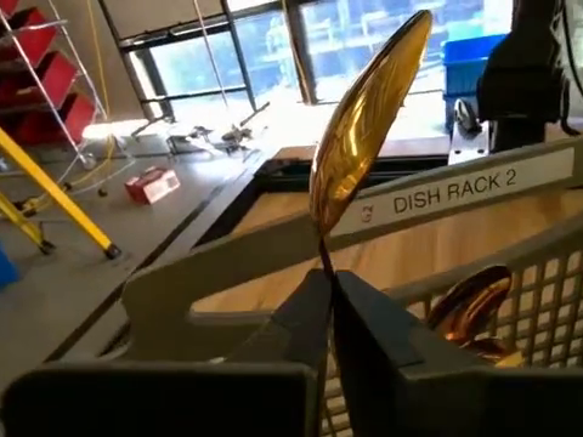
the surface at <40, 113> distance to camera (m): 3.2
the surface at <330, 86> z distance from camera (m): 3.3
camera-nearest of the surface at <117, 146> and the surface at <528, 29>: surface at <528, 29>
range the surface at <528, 29> to the surface at <94, 35> (m): 3.8
the surface at <126, 107> depth (m): 3.8
distance camera to the surface at <484, 146> (m): 0.6
